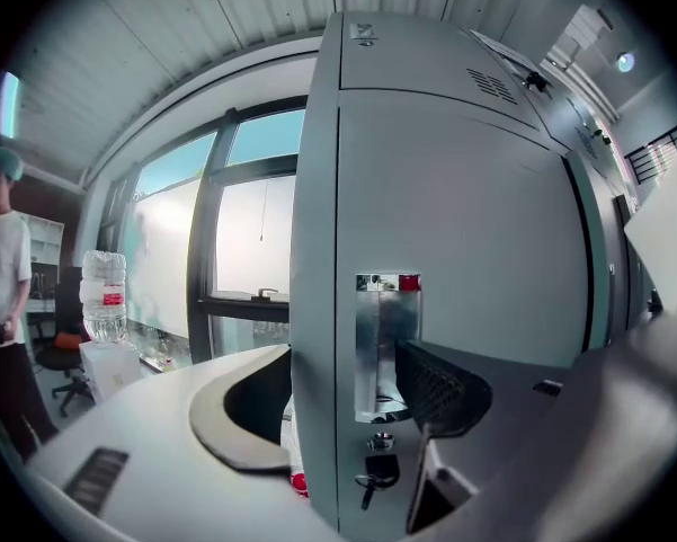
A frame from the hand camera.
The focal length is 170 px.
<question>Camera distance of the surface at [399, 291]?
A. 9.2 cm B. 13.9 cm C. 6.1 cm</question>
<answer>A.</answer>
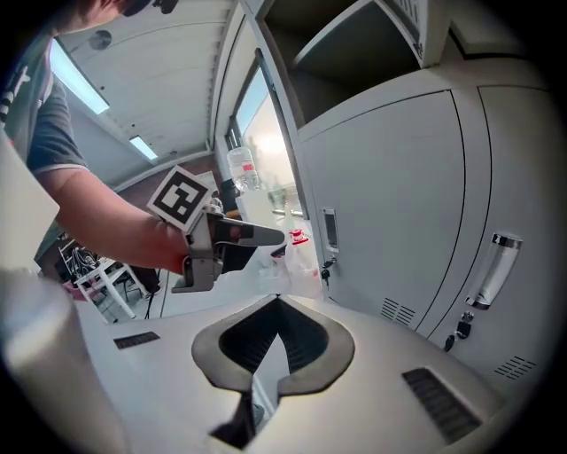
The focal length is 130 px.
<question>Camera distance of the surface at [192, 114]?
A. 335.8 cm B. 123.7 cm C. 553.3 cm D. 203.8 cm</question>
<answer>D.</answer>
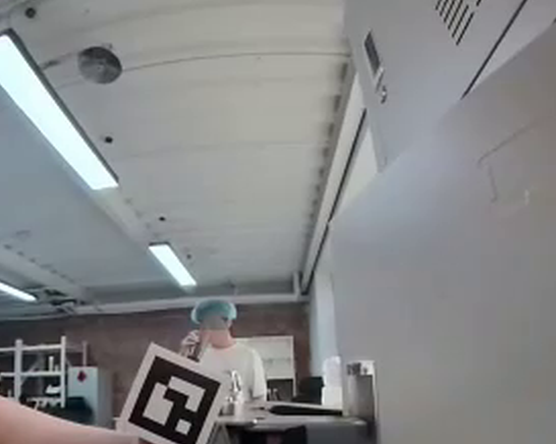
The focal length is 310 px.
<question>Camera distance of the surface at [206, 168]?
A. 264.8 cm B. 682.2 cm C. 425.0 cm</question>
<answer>A.</answer>
